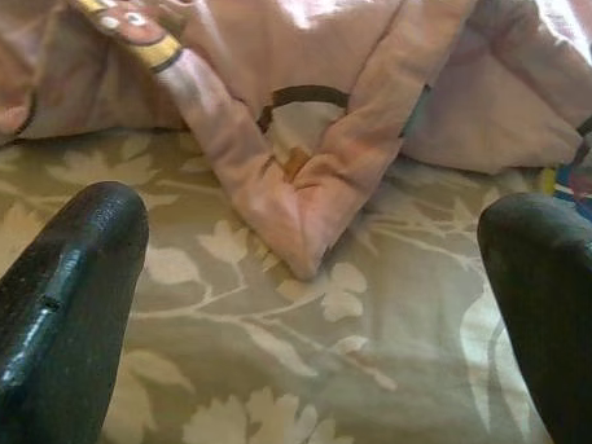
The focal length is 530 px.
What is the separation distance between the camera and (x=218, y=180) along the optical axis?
34.5cm

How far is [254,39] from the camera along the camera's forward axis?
1.053 feet

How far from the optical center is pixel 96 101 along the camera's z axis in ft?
1.06

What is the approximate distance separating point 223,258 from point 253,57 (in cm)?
12.6

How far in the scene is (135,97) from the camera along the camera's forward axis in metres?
0.34

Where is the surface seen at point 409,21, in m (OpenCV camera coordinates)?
(0.069, -0.122, 0.313)

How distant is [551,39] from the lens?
0.35 m

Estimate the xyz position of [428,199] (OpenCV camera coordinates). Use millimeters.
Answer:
(91, -16, 365)

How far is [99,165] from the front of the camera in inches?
13.23

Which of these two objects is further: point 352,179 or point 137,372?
point 352,179

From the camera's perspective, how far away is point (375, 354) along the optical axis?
0.30 m

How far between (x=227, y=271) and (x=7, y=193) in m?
0.14

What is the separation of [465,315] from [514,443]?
70mm

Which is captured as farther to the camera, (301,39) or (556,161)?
(556,161)

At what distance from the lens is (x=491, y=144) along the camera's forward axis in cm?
37.4

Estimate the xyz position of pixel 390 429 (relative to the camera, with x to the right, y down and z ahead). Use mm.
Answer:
(49, 109, 285)

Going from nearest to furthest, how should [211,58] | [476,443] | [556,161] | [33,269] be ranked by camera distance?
1. [33,269]
2. [476,443]
3. [211,58]
4. [556,161]

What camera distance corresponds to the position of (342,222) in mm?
320

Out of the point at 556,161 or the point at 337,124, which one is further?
the point at 556,161

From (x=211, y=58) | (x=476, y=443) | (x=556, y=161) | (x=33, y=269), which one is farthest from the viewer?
(x=556, y=161)

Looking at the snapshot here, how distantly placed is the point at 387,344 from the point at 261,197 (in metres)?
0.11

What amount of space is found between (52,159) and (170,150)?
76mm

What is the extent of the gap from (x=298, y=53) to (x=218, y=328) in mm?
171
